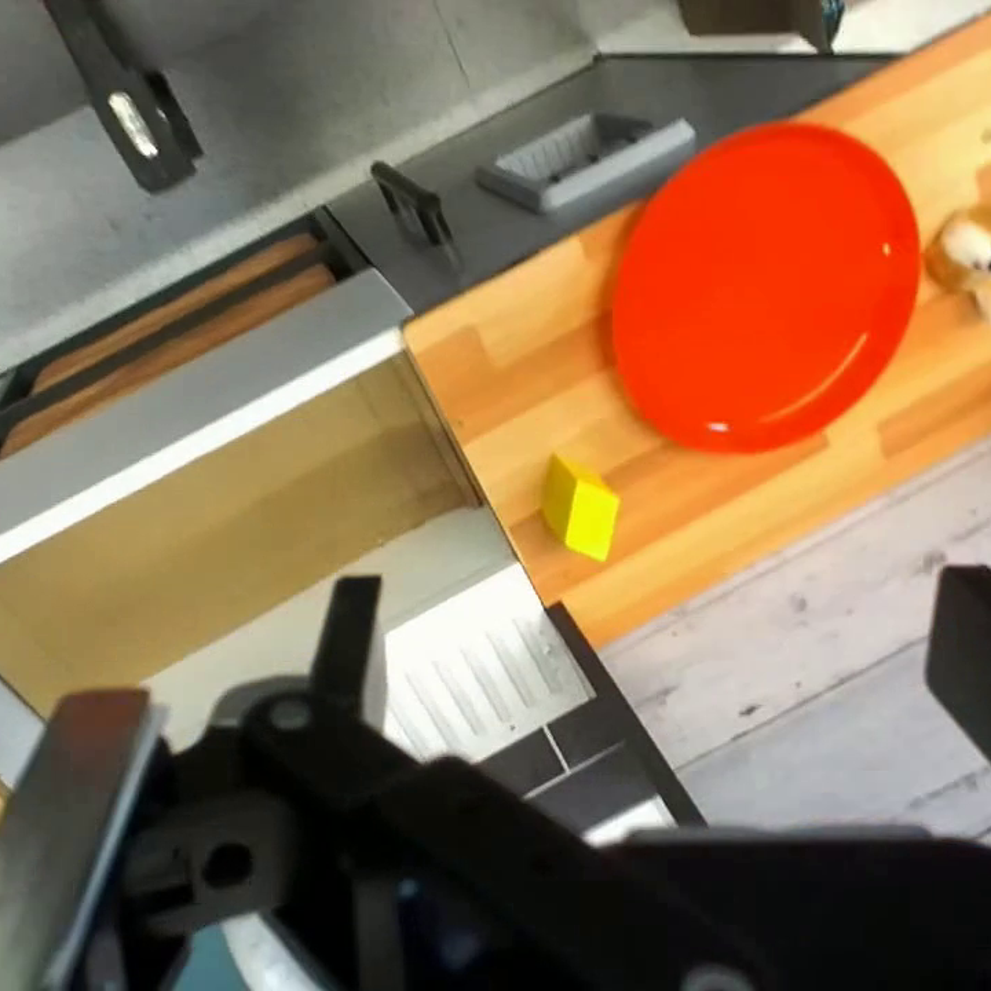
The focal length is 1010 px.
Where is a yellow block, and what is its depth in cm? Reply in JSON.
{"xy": [580, 504], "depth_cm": 56.6}
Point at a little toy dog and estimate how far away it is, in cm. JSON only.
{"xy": [983, 249], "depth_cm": 56.8}
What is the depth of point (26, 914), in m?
0.080
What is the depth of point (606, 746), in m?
0.647
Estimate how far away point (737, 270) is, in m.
0.563
